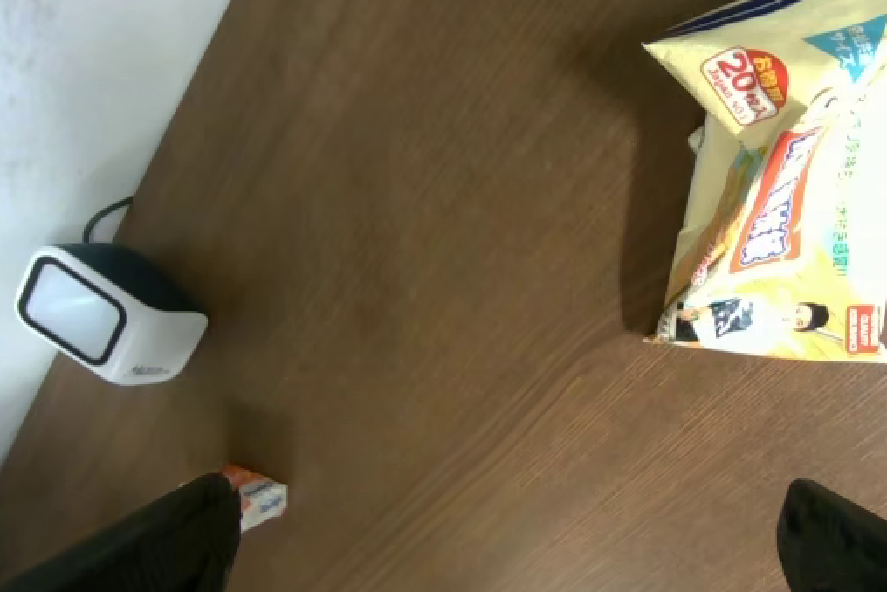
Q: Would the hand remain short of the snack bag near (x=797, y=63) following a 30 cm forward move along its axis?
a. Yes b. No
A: b
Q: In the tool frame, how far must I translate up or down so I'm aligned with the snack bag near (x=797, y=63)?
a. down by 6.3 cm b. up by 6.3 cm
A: b
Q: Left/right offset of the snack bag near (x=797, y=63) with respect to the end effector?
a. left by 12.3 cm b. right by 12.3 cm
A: b
